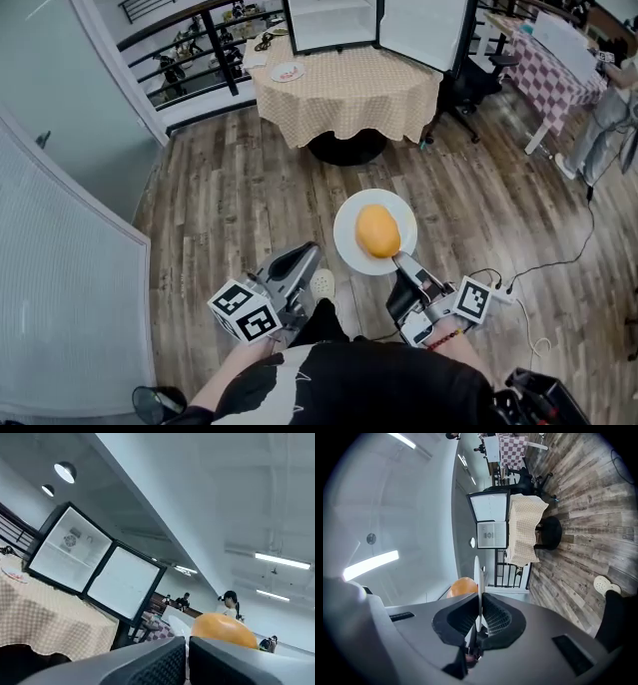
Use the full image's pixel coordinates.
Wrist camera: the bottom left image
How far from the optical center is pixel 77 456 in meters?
3.284

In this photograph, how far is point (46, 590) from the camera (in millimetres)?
793

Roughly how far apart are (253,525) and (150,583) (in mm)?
3465

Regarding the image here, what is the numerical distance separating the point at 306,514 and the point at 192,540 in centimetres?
249.1

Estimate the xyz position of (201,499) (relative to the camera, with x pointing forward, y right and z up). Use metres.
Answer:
(3.114, 0.920, 1.282)

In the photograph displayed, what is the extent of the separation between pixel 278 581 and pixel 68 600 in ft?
19.214

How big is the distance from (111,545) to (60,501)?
491.3 centimetres

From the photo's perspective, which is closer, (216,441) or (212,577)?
(216,441)

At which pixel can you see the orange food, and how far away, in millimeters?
[221, 629], 167 millimeters

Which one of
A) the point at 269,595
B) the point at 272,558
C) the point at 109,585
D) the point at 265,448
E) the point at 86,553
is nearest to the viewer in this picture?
the point at 109,585

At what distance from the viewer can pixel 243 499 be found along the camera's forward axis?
9.563 feet

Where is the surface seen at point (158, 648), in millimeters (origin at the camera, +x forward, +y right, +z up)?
(89, -1, -56)

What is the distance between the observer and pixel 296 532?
2.651 metres

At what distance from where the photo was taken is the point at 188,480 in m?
2.689

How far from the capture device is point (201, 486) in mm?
2978

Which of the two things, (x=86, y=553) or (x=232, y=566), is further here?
(x=232, y=566)

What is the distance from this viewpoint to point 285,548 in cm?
321.7

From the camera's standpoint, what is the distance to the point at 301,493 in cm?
196.1
